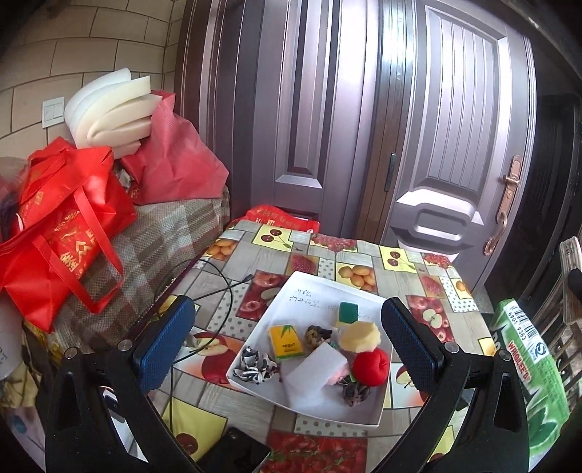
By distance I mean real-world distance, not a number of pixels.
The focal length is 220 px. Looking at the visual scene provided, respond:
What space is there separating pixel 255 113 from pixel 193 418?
1019 mm

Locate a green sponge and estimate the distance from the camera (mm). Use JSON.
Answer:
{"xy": [348, 312], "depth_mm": 448}

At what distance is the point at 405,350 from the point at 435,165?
96.6 centimetres

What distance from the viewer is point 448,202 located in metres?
0.82

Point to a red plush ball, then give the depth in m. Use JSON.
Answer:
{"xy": [370, 366], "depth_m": 0.298}

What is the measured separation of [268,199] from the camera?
1033mm

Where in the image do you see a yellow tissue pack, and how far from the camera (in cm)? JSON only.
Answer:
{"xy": [286, 342], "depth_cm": 37.2}

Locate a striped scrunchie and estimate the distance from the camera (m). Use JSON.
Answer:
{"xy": [255, 366], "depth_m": 0.316}

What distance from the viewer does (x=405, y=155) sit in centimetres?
79.5

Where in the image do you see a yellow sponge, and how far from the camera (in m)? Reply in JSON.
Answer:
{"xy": [360, 337], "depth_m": 0.337}

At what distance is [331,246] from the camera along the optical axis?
70.7 cm

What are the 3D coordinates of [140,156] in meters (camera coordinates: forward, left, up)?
(0.537, 0.447, 0.246)

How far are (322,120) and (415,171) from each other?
1.463ft

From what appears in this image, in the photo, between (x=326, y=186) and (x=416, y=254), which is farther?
(x=326, y=186)

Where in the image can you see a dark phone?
(240, 453)

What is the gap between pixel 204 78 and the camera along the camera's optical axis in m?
0.63

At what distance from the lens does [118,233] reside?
426 mm

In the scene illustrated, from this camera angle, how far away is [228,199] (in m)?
0.82

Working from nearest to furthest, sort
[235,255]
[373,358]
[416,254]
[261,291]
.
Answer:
[373,358] → [261,291] → [235,255] → [416,254]

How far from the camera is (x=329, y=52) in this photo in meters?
0.65

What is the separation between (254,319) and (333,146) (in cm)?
71.9

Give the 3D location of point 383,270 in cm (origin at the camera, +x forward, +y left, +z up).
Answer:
(63.0, -28.9, -9.7)

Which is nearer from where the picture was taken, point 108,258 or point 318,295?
point 108,258
